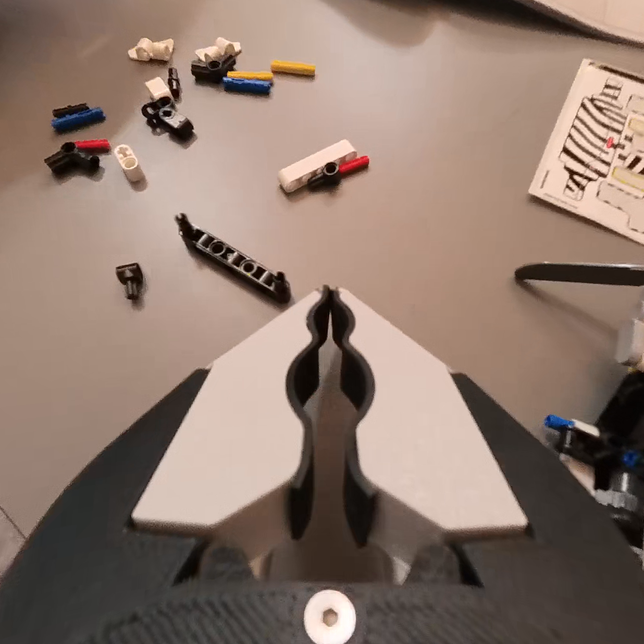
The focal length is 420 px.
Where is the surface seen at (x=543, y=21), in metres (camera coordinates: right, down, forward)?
(0.127, -0.171, 0.240)

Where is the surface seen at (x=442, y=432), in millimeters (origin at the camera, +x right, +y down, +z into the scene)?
(23, 21, 79)

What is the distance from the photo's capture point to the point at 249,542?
0.068 m

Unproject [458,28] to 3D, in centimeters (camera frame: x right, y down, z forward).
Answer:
(7.7, -16.5, 23.7)

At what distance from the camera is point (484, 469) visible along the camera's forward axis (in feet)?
0.235

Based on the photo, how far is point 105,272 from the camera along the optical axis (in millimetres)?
180

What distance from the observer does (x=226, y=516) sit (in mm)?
65

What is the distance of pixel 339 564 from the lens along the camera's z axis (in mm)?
137

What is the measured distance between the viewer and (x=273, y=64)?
0.724 feet

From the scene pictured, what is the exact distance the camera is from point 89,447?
0.153 m

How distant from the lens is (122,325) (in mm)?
171

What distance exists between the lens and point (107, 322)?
17.1 cm
